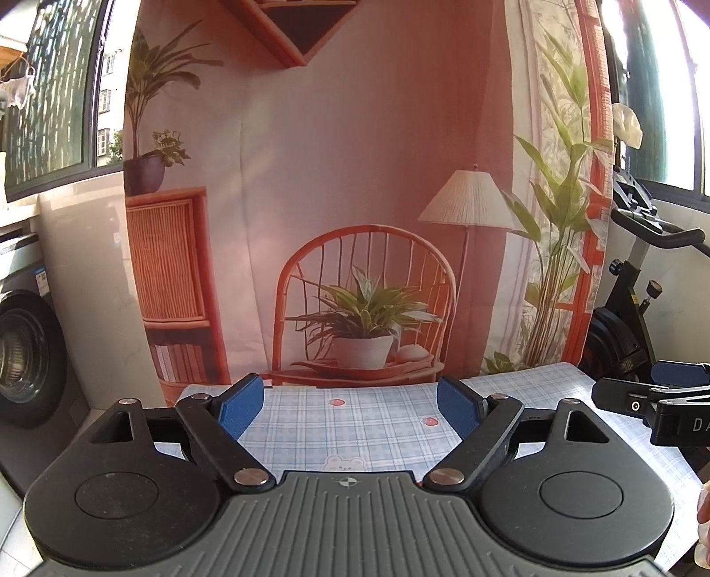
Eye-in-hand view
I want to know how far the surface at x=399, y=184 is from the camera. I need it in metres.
0.638 metres
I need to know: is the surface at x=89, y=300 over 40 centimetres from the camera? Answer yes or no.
yes
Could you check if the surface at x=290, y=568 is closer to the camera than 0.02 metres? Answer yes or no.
no
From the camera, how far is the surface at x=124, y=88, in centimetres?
87.9 centimetres
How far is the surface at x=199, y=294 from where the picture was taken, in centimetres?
67.0 centimetres
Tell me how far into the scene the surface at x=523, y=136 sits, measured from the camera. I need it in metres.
0.618 metres
